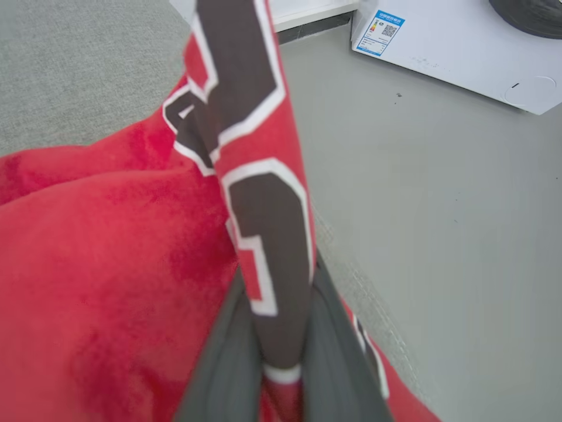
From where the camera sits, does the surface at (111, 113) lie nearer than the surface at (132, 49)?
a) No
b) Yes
b
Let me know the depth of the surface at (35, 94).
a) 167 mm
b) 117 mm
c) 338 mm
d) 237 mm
a
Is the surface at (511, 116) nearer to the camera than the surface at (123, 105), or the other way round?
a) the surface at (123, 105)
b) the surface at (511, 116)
a
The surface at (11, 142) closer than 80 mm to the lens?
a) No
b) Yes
a
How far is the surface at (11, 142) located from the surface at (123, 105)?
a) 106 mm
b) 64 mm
b
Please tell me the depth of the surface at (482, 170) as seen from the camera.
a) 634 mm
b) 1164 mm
a
